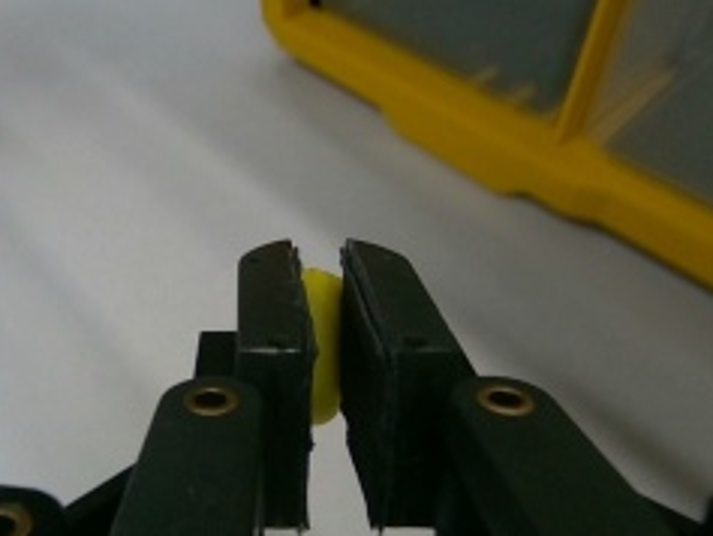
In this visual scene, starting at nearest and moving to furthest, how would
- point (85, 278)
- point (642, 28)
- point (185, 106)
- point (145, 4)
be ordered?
1. point (642, 28)
2. point (85, 278)
3. point (185, 106)
4. point (145, 4)

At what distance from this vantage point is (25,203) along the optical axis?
0.760 ft

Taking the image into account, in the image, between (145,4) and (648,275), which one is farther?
(145,4)

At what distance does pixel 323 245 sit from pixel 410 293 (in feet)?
0.431

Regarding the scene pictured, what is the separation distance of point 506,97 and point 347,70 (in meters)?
0.063

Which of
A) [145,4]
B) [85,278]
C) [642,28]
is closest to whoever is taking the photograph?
[642,28]

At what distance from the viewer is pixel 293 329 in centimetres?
8.0

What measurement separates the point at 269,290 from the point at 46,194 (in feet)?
0.597

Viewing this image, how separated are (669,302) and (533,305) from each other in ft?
0.129

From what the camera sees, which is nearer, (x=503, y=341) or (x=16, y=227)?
(x=503, y=341)

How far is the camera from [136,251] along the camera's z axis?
0.714ft

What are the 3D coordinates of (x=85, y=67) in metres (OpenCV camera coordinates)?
(-0.125, -0.093, 0.287)

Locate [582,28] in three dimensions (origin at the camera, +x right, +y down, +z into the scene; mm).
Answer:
(63, -68, 194)

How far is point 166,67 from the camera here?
0.286 m

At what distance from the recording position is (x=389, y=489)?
0.263 feet

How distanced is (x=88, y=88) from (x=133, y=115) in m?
0.033

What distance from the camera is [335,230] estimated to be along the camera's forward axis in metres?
0.225

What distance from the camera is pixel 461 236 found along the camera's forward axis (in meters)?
0.225

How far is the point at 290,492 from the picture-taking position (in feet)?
0.262

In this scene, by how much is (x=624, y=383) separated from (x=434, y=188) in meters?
0.089

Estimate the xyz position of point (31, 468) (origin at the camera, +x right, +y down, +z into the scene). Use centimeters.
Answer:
(-8.9, 5.5, 16.9)

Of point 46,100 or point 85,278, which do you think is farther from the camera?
point 46,100

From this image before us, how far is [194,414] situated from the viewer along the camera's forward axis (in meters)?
0.066
